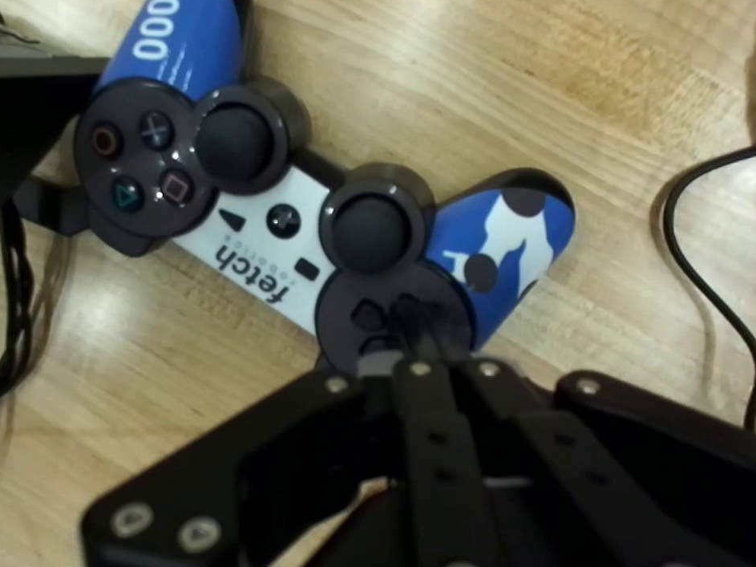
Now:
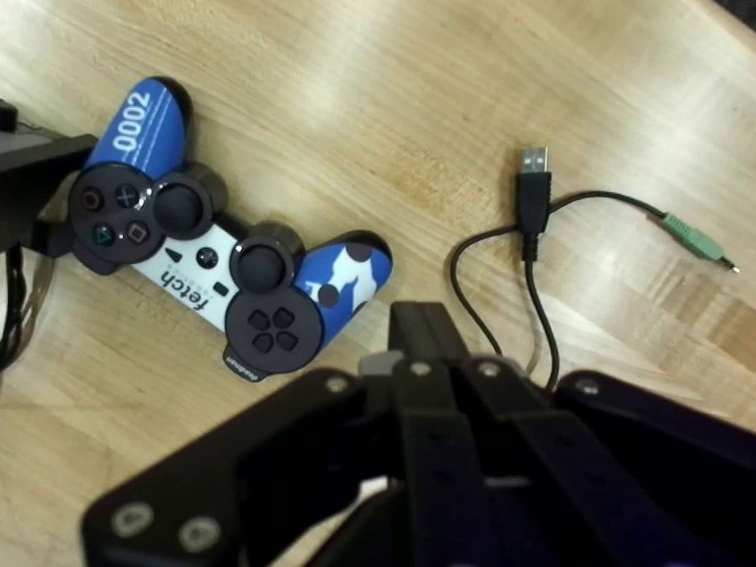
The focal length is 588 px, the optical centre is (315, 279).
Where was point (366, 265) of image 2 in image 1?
[538, 220]
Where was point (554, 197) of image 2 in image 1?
out of view
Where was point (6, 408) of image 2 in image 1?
[24, 435]
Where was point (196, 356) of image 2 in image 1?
[270, 364]
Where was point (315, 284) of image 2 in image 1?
[459, 254]
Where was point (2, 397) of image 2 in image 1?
[17, 421]
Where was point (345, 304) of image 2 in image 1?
[508, 285]
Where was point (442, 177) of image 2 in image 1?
[650, 73]
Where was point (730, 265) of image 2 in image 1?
out of view
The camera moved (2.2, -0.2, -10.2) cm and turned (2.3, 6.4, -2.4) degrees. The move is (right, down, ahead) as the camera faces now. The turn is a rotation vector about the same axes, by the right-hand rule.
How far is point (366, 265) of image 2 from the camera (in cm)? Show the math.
Same point in image 1: (538, 220)
Lens distortion: small
Without the rotation = (538, 220) rotated by (-2.3, -6.4, 2.4) degrees = (467, 253)
Parallax in x = 467 - 366 = 101 px
Pixels from centre = 467 - 315 = 152 px
Depth = (focal length * move right - pixels from centre * move ahead) / parallax = (588 * 2.2 - 152 * (-10.2)) / 101 = (1293.6 - (-1550.4)) / 101 = 2844 / 101 = 28.2 cm
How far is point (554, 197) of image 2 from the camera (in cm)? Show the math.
Same point in image 1: out of view, so can't triangulate
Depth ≈ 30.2 cm
